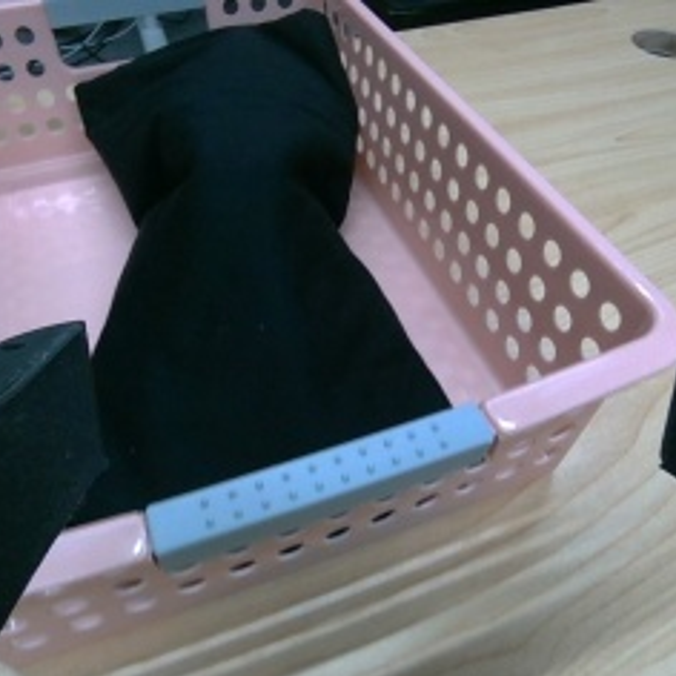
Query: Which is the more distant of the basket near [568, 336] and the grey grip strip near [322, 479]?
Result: the basket
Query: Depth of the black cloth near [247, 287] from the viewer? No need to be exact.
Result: 8 inches
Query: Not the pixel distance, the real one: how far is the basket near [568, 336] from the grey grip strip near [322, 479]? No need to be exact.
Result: 4 inches
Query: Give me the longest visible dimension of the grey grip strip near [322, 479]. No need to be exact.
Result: 3 inches
